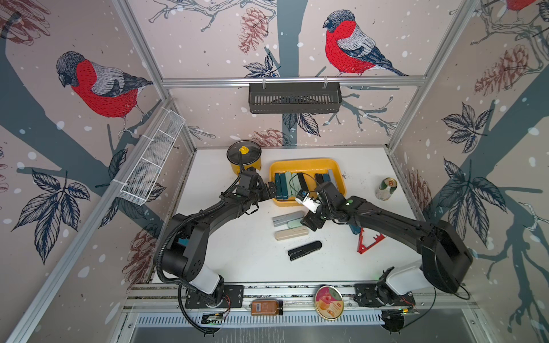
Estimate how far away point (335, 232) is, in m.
0.90
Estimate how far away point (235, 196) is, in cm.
68.5
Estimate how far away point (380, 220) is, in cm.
53.5
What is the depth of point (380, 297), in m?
0.72
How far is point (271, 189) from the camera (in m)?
0.84
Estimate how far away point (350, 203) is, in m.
0.62
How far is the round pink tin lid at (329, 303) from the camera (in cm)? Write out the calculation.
True span ≈ 10.1 cm
Endpoints: (314, 303), (344, 303)
Span in pixels = 344 − 314 = 30 px
Focal length ≈ 210 px
Distance from the camera = focal length × true span ÷ span in pixels = 210 × 10.1 ÷ 30 = 70.7 cm
